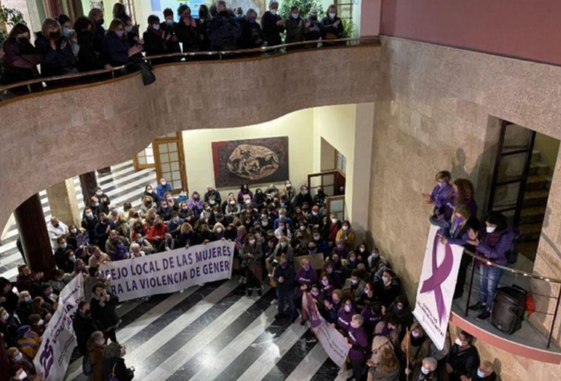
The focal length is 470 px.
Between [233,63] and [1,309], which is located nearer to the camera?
[1,309]

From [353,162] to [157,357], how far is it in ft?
22.2

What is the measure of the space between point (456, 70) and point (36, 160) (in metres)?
7.39

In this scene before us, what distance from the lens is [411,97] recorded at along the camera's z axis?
10.1 meters

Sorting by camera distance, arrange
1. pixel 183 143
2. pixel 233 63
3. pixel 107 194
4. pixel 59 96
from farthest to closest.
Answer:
1. pixel 107 194
2. pixel 183 143
3. pixel 233 63
4. pixel 59 96

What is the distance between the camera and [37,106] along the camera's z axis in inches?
306

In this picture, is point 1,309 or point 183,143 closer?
point 1,309

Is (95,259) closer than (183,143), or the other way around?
(95,259)

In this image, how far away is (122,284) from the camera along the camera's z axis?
1148 cm

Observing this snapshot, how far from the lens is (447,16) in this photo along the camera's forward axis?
860 centimetres

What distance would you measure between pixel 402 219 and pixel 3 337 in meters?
8.39

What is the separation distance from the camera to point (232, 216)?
1372 cm

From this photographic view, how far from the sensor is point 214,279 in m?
12.5

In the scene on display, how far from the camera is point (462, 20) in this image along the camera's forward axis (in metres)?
8.19

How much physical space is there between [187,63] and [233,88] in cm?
113

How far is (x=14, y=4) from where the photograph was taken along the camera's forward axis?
622 inches

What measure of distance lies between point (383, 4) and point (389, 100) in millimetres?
2171

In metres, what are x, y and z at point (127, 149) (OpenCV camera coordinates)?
(-2.97, -0.80, 9.23)

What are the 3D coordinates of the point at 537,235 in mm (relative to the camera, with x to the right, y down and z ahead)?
(4651, 820, 8555)

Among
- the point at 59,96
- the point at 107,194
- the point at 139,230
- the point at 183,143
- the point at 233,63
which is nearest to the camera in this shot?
the point at 59,96

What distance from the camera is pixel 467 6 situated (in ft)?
26.3

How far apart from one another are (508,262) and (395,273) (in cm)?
421

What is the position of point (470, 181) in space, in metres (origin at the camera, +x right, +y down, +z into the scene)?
(3.00, -0.14, 7.47)
